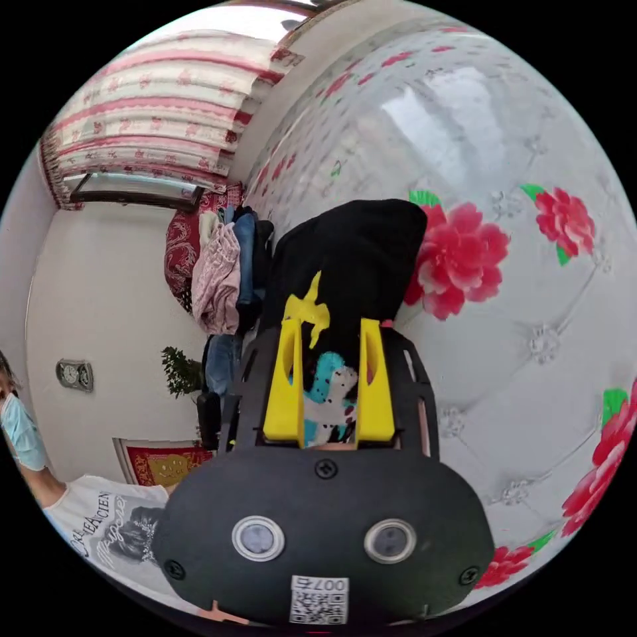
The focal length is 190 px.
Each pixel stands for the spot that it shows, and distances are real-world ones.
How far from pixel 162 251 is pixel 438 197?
235.0 cm

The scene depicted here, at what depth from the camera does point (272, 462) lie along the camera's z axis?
0.05 m

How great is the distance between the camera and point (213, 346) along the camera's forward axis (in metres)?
0.87

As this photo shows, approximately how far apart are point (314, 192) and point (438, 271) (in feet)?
1.36

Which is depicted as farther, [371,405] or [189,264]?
[189,264]

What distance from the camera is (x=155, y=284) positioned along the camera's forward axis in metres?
1.49

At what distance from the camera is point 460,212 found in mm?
159

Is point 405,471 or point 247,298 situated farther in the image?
point 247,298

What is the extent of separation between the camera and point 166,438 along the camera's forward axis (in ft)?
4.72

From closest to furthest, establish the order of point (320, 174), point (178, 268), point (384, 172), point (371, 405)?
point (371, 405) < point (384, 172) < point (320, 174) < point (178, 268)

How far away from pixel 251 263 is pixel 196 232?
1291mm

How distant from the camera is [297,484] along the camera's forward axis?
0.135 feet

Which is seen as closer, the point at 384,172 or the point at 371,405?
the point at 371,405

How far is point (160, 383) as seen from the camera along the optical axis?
1.48 metres

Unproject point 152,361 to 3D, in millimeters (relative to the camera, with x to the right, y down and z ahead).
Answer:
(-1713, 365, 1456)

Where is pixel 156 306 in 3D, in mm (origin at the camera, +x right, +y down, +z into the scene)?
(-1681, -210, 1503)

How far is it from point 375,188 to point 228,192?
1.74 metres

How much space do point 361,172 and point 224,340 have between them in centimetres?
86.4

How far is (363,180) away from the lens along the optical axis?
0.29 meters

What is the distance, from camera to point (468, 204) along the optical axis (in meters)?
0.15

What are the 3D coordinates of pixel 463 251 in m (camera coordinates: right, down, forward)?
(0.160, -0.083, 0.161)

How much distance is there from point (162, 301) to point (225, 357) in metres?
1.43

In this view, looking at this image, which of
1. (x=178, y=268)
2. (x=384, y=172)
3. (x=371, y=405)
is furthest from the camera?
(x=178, y=268)
